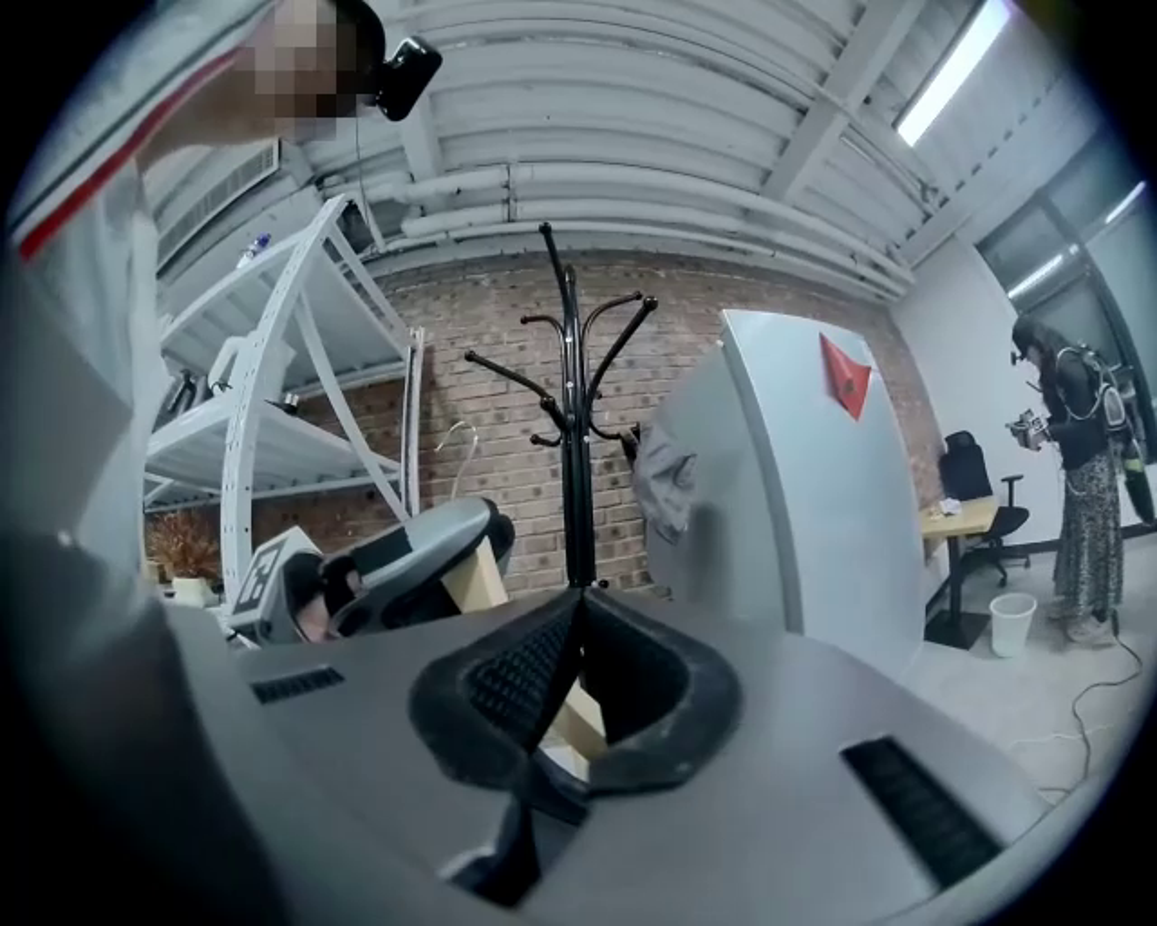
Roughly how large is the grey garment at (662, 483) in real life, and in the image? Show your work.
Actual size: about 15.2 cm
Edges: (654, 529), (671, 438)
Size in pixels = sqrt((671 - 654)^2 + (529 - 438)^2) = 93 px
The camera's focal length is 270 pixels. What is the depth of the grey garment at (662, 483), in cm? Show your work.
Depth = focal length * actual size / size in pixels = 270 * 15.2 / 93 = 44.1 cm
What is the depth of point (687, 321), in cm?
119.5
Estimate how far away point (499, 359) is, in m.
1.048
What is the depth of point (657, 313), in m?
1.180
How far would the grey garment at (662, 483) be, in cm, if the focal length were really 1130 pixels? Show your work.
Depth = focal length * actual size / size in pixels = 1130 * 15.2 / 93 = 184.7 cm
